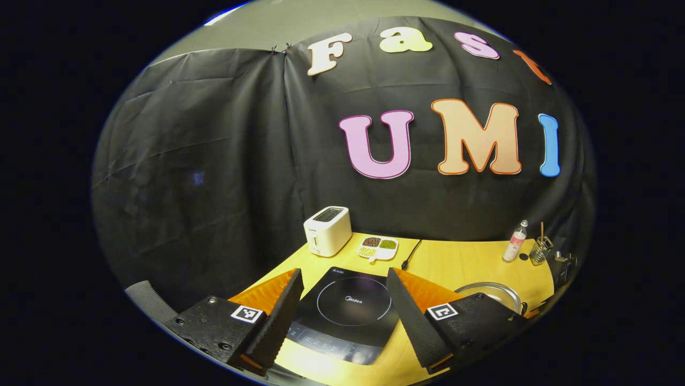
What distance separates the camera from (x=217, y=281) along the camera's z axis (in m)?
0.544

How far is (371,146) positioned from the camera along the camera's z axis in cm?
62.5

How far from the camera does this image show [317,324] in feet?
0.957

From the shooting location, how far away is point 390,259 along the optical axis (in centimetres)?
58.2

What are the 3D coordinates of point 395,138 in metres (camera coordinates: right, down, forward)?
(0.191, -0.241, 0.569)

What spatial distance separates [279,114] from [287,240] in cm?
73.2

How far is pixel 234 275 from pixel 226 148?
0.662 meters

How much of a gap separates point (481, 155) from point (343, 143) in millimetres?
540

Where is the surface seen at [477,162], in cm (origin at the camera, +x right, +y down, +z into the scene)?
(46.8, -13.5, 44.6)

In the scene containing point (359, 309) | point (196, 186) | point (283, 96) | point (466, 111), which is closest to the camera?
point (359, 309)

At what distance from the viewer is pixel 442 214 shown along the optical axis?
58.8cm

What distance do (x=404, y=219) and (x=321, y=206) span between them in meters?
0.402

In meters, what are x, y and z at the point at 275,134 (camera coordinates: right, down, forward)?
(-0.324, -0.342, 0.726)

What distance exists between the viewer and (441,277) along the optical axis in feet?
1.402

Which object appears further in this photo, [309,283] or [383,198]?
[383,198]

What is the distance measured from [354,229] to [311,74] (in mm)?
887

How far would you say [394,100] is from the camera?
20.21 inches

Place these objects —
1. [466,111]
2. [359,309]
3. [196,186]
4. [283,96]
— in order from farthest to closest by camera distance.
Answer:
[283,96] → [196,186] → [466,111] → [359,309]

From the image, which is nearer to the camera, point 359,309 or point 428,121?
point 359,309

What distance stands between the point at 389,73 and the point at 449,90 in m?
0.238

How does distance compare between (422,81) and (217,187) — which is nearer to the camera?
(422,81)

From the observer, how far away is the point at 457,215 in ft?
1.830

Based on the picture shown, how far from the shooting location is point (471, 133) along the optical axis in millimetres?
418
